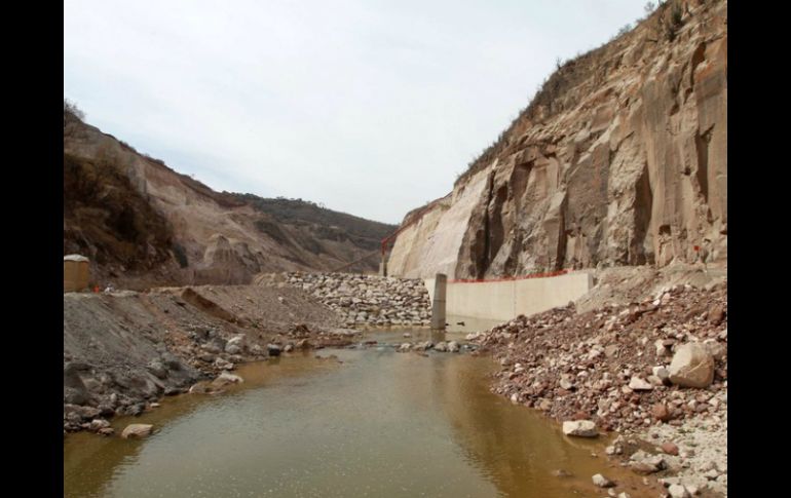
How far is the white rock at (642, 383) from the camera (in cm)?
729.7
